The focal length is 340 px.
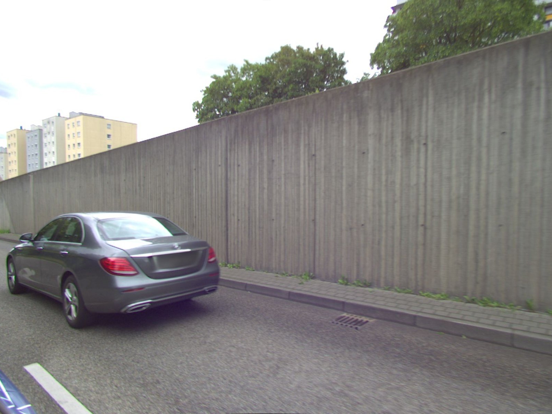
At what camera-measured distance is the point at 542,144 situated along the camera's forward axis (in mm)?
4171

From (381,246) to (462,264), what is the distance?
113 cm

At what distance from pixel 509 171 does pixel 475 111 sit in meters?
0.87

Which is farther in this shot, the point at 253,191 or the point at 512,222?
the point at 253,191

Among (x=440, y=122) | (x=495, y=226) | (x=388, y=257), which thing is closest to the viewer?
(x=495, y=226)

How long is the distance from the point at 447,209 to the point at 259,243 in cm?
341

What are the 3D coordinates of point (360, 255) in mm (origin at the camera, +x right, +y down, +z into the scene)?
(1373, 759, 5621)

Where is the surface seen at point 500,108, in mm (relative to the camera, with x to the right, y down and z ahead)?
(2828, -1214, 4404)

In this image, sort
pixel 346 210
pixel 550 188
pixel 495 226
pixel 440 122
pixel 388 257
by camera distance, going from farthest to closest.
pixel 346 210, pixel 388 257, pixel 440 122, pixel 495 226, pixel 550 188

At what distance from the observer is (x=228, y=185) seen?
297 inches

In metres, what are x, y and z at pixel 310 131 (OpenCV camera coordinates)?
(0.62, -1.31, 6.17)

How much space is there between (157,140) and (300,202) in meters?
5.11

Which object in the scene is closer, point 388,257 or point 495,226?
point 495,226

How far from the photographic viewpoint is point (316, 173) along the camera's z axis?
6141 mm

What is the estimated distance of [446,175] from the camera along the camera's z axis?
481cm

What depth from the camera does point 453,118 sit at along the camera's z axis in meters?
4.73

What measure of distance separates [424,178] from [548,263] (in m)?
1.72

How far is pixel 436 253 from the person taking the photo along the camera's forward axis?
194 inches

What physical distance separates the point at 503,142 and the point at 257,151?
13.7 ft

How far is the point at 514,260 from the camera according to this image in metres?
4.38

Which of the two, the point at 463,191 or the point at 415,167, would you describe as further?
the point at 415,167

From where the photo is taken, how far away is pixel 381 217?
17.7 ft

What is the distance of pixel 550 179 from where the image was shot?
412 centimetres
